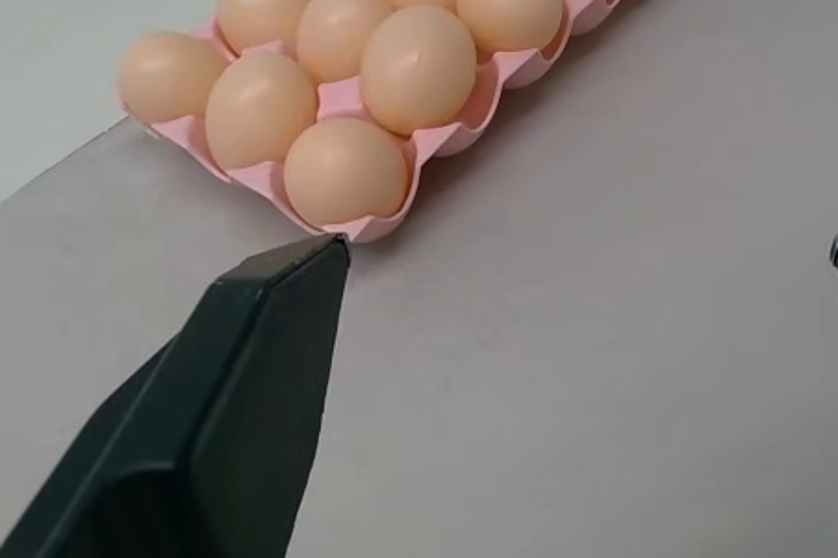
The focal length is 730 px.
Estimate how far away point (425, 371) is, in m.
0.229
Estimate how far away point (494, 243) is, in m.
0.262
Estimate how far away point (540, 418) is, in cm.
21.3
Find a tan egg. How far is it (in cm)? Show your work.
Position in the image: (260, 108)
Opposite edges: (206, 110), (316, 110)
Span in the image = 316 - 206 = 110 px
Actual span ≈ 3.9 cm
Distance from the camera = focal length × actual span / span in the image = 730 × 3.9 / 110 = 25.9 cm
